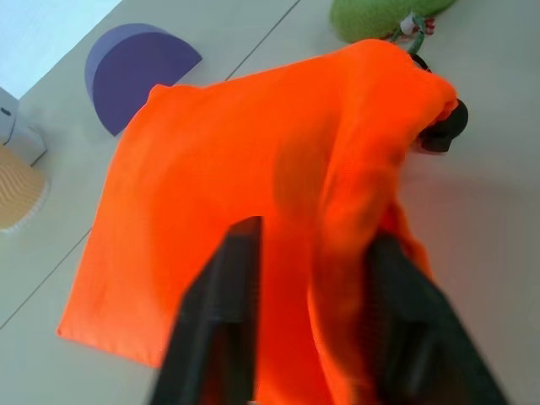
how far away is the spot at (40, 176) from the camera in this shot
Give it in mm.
About 306mm
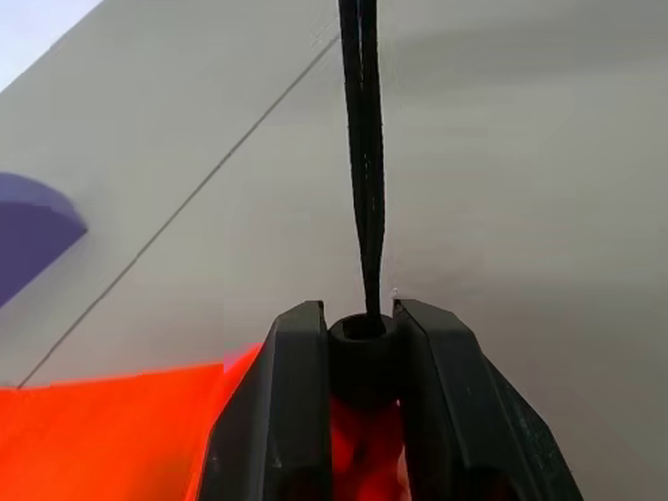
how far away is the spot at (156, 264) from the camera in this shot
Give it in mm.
About 230mm
